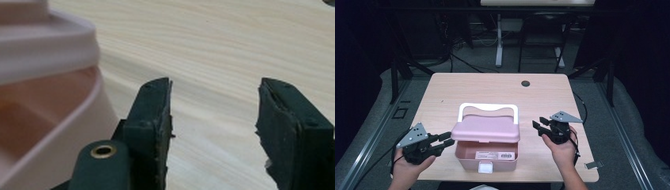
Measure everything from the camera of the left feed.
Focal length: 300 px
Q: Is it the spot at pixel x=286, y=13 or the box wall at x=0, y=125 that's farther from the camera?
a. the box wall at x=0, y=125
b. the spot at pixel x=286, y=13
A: b
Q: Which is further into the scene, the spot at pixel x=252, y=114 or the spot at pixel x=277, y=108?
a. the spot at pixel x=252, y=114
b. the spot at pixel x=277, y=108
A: a
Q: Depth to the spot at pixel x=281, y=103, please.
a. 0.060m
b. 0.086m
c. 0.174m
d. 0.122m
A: b
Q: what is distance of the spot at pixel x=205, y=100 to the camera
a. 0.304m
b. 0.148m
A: a
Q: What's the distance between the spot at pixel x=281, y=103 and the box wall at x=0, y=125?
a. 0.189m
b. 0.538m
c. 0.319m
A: c
